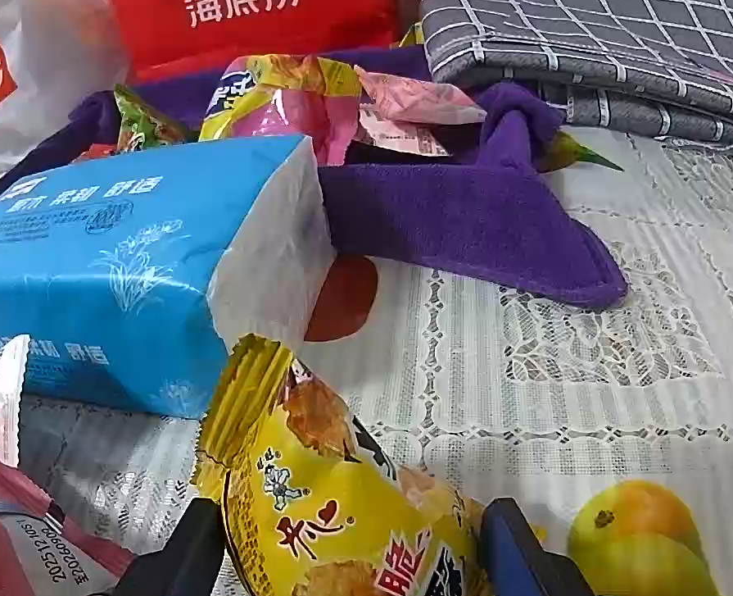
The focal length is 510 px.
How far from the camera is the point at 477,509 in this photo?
11.4 cm

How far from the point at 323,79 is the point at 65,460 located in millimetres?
218

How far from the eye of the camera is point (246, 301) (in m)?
0.133

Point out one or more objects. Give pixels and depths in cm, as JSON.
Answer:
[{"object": "yellow cracker packet", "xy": [344, 560], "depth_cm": 8.2}, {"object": "grey checked cloth", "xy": [631, 35], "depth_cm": 30.2}]

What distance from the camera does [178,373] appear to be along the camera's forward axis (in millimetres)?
135

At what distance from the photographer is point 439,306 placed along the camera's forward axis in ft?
0.590

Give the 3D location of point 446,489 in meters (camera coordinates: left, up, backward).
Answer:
(-0.018, -0.041, -0.103)

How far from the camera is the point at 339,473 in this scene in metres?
0.089

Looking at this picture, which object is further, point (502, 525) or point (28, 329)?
point (28, 329)

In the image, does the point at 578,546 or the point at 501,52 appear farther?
the point at 501,52

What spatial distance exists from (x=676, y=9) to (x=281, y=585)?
494mm

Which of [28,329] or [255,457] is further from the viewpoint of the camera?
[28,329]

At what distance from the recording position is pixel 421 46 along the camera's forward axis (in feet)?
1.107

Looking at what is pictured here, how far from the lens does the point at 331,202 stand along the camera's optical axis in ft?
0.640

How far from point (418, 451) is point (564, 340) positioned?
6.5 cm

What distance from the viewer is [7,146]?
0.404 m

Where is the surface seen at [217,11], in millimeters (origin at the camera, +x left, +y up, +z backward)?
(115, 236, -348)

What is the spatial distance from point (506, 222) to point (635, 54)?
0.687 feet
